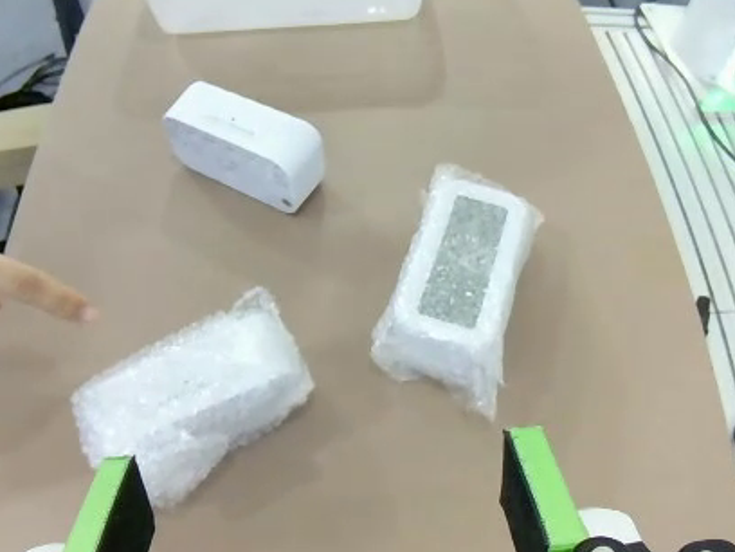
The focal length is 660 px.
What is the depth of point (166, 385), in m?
0.388
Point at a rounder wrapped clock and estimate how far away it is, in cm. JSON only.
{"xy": [193, 394], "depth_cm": 38.7}
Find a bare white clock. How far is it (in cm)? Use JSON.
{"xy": [247, 145], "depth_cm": 50.2}
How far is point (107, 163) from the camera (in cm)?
60.2
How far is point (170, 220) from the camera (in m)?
0.558
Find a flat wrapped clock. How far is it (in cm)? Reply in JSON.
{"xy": [458, 278], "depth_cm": 44.1}
